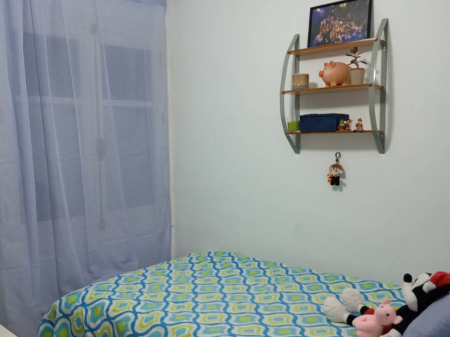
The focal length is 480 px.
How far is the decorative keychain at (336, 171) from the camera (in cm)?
224.5
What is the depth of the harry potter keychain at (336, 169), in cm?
224.5
